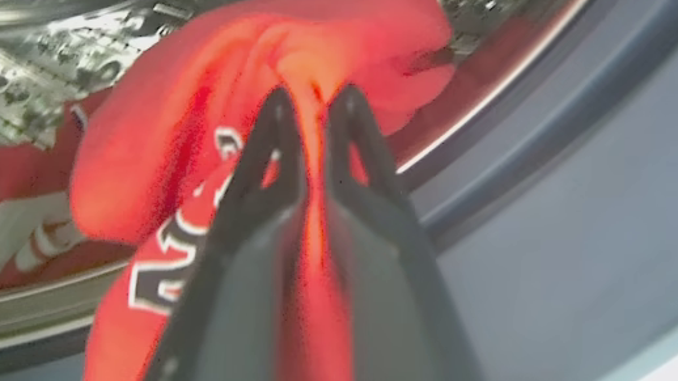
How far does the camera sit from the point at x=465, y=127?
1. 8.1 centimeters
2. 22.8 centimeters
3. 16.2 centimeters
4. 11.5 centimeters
2.
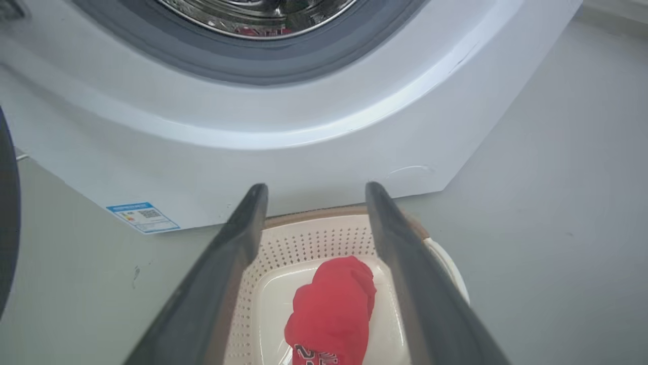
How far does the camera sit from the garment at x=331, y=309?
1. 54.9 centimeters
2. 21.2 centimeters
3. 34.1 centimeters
3.
